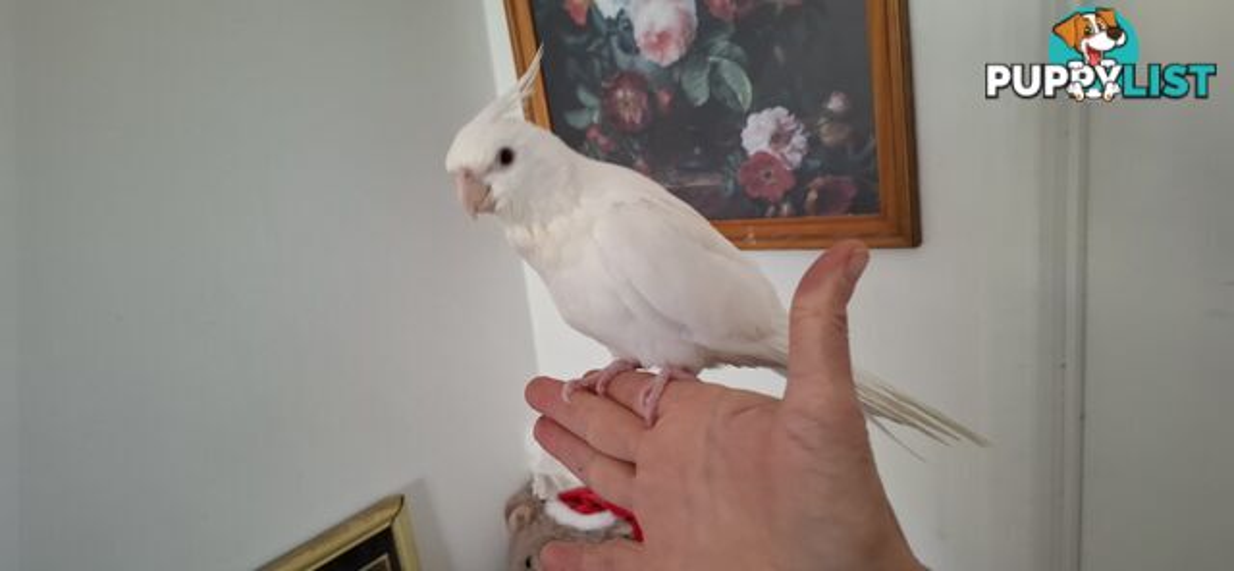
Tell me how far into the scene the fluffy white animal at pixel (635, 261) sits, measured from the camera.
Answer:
31.0cm
